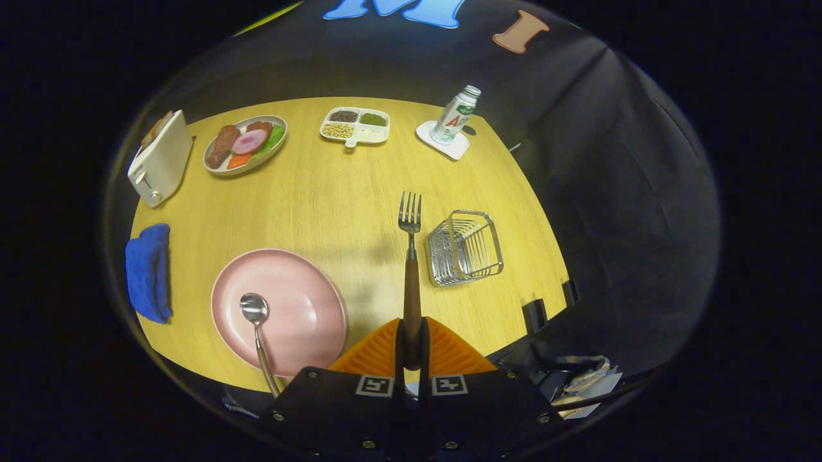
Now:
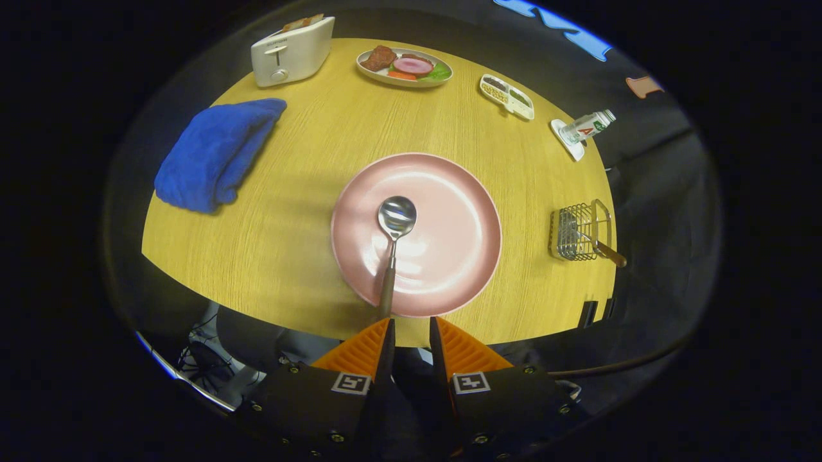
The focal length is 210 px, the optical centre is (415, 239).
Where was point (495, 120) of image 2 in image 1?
[338, 164]
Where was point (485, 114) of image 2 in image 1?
[326, 163]
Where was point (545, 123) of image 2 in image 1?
[410, 133]
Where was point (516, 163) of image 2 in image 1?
[363, 205]
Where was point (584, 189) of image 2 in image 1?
[477, 188]
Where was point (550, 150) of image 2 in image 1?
[417, 164]
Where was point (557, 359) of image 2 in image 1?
[557, 346]
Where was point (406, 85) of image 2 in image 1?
[242, 171]
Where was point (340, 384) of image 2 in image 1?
on the gripper
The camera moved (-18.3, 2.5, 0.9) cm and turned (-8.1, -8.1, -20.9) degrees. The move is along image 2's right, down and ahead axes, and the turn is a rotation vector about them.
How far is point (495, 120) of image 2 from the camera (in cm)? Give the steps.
In image 1: (338, 164)
Lens distortion: too large to triangulate
Depth ≈ 33.1 cm
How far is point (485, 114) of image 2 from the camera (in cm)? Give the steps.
In image 1: (326, 163)
Lens distortion: too large to triangulate
Depth ≈ 32.6 cm
